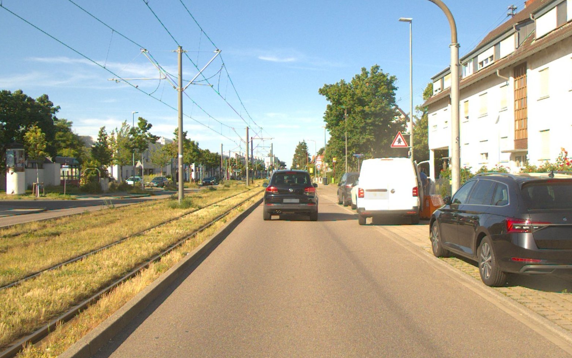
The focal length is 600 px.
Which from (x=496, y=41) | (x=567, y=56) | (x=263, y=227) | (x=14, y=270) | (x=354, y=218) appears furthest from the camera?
(x=496, y=41)

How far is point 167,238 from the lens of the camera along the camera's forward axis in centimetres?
1424

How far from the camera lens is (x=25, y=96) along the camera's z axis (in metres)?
54.9

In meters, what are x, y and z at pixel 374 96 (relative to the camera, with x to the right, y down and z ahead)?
(9.63, -8.52, 64.50)

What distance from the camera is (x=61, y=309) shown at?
7.06 metres

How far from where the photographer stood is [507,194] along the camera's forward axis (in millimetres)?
7855

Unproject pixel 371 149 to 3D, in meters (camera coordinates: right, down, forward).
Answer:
(9.84, -3.21, 68.30)

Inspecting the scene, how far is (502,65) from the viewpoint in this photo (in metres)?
31.9

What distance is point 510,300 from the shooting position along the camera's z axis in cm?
715

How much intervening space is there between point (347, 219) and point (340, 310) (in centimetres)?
1376

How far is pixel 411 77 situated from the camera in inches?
1134

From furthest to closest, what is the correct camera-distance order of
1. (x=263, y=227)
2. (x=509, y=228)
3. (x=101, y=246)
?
(x=263, y=227) > (x=101, y=246) > (x=509, y=228)

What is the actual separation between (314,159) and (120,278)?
60474mm

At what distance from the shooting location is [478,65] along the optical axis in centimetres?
3796

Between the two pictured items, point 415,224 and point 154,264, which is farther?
point 415,224

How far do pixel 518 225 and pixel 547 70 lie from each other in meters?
23.0

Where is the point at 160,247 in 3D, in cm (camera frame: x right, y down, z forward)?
(-265, 138, 1268)

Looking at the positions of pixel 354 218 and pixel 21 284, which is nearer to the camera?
pixel 21 284

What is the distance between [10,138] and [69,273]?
1913 inches

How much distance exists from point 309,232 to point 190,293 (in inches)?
321

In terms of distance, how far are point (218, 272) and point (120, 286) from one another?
74.4 inches

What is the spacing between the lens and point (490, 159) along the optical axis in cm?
3539

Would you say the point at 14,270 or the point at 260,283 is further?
the point at 14,270
